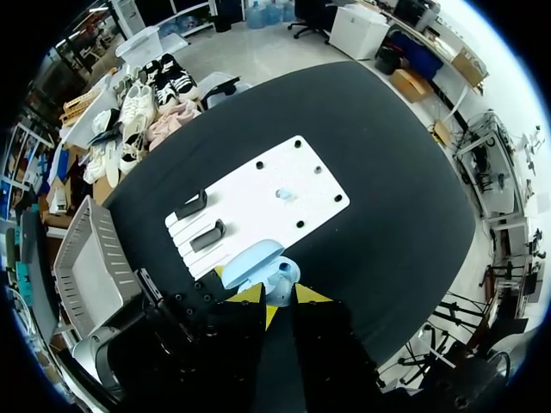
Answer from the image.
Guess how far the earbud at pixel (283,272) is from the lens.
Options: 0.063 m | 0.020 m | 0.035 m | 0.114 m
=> 0.114 m
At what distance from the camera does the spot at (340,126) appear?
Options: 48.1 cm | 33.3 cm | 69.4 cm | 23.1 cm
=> 33.3 cm
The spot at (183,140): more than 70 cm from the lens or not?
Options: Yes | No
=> No
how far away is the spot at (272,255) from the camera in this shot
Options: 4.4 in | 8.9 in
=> 4.4 in
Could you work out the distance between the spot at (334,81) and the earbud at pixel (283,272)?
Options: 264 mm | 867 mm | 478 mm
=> 478 mm
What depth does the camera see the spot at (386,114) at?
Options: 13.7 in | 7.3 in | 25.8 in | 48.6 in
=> 13.7 in
